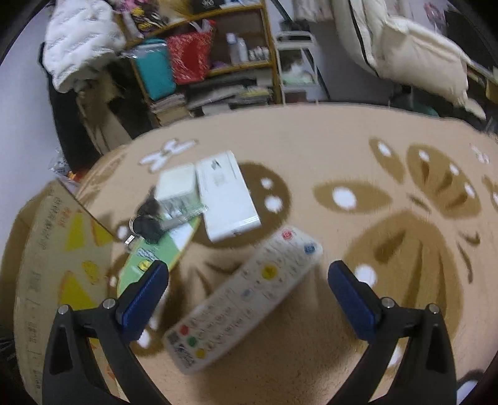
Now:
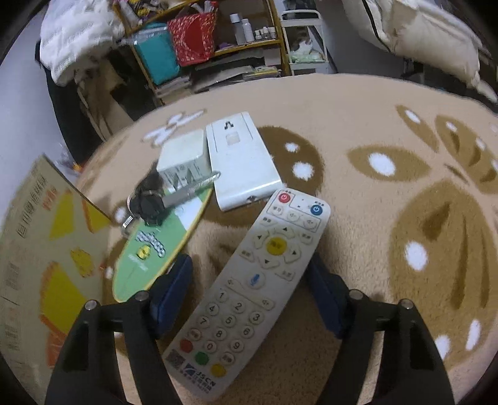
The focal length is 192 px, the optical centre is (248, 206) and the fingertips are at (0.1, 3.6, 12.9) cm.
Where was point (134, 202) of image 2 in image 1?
[136, 223]
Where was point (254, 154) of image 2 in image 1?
[237, 195]
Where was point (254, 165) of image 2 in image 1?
[236, 204]
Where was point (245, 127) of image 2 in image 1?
[230, 168]
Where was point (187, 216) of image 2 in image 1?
[180, 238]
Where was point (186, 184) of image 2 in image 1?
[179, 212]
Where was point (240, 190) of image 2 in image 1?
[226, 225]
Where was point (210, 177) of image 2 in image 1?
[199, 209]
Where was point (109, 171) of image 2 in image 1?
[109, 190]
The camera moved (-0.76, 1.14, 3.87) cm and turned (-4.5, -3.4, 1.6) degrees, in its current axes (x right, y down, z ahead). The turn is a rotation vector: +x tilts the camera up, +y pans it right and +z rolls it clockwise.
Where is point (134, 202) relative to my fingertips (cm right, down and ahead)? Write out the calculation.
Same point in image 1: (136, 223)
Lens distortion: too large to triangulate
Depth by eye ≈ 14.9 cm
Right of the camera ≈ -10.1 cm
Down from the camera ≈ -0.4 cm
From the fingertips = (right, down, depth) - fingertips = (-10.1, -0.4, 14.9) - (0.1, 3.6, 12.9) = (-10.2, -4.0, 2.0) cm
Is that point where the fingertips would close? no
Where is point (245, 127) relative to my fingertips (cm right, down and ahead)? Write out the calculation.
Same point in image 1: (230, 168)
Lens distortion: too large to triangulate
Depth by eye ≈ 17.4 cm
Right of the camera ≈ -0.3 cm
Down from the camera ≈ -7.6 cm
From the fingertips = (right, down, depth) - fingertips = (-0.3, -7.6, 17.4) - (0.1, 3.6, 12.9) = (-0.4, -11.2, 4.5) cm
Is that point where the fingertips would close? no
